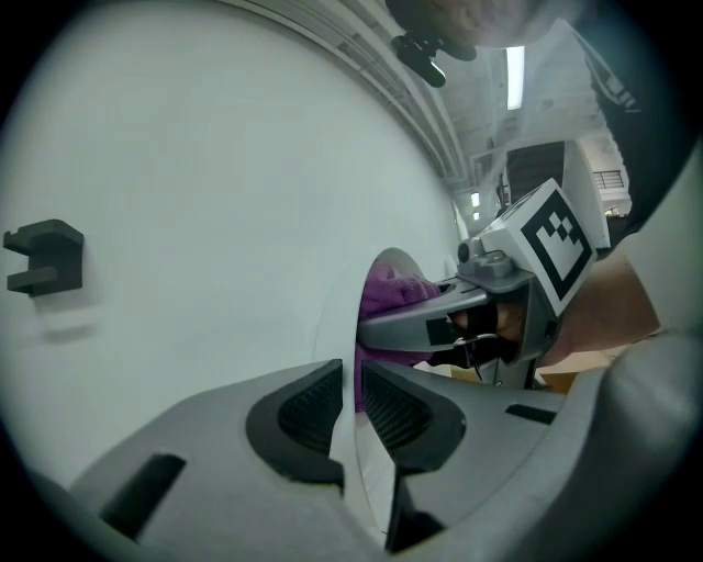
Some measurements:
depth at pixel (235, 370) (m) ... 0.286
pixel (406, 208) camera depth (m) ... 1.025
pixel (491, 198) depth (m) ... 3.147
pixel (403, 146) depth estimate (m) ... 1.178
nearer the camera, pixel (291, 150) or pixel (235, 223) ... pixel (235, 223)
